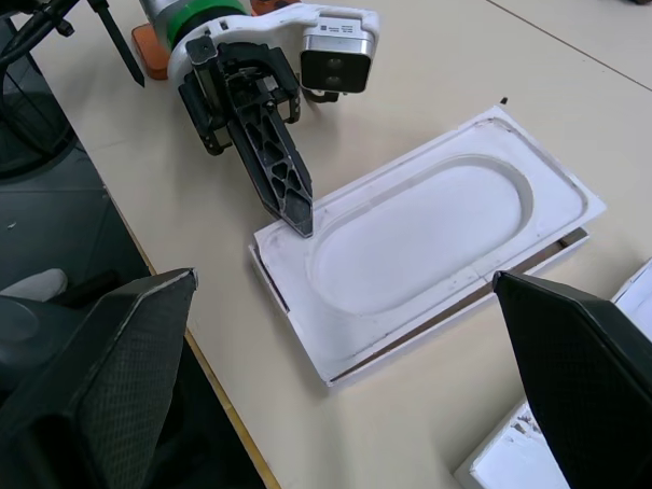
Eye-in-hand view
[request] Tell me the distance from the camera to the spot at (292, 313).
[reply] 23.8 cm.
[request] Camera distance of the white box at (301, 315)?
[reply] 23.9 cm.
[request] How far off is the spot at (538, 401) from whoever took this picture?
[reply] 8.4 cm.
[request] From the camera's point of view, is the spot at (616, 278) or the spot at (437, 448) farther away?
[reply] The spot at (616, 278).
